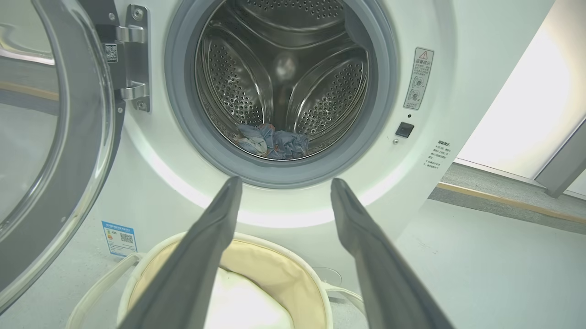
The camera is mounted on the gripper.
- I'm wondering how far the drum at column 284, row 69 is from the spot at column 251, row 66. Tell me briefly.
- 0.095 meters or so.
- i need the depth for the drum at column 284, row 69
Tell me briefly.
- 0.641 meters from the camera.
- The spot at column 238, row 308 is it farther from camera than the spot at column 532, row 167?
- No
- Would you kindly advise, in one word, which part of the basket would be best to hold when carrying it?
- Handles
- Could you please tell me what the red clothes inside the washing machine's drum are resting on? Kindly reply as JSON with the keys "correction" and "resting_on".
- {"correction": "The clothes in the drum are not red; they look blue and pale.", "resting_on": "the bottom of the metal drum"}
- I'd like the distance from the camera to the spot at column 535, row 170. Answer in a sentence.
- The depth is 1.489 meters.
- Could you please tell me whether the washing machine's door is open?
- Yes, it is open.
